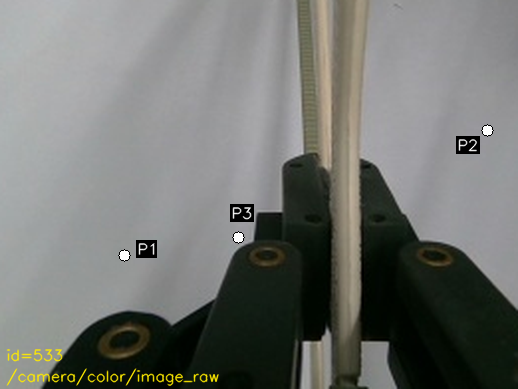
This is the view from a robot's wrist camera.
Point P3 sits 7.1 inches from the camera.
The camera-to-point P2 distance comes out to 8.3 inches.
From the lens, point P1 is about 6.9 inches away.
